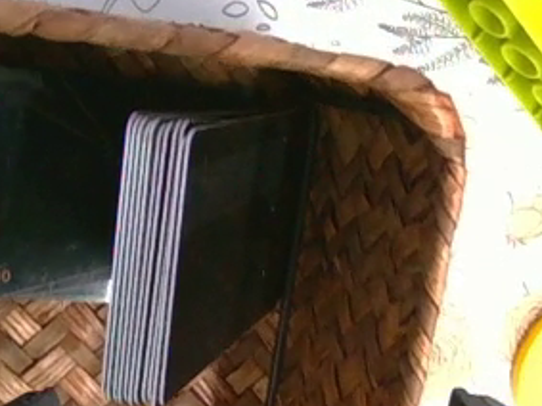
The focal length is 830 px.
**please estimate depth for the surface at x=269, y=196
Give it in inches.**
The surface at x=269, y=196 sits about 7.7 in away.

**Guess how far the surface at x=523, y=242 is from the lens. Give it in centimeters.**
Estimated at 26.6 cm.

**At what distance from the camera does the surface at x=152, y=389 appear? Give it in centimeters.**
I'd estimate 15.6 cm.

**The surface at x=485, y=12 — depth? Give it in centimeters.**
Approximately 23.0 cm.

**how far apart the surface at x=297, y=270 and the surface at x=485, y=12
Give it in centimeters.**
I get 8.6 cm.

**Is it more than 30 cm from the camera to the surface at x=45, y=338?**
no

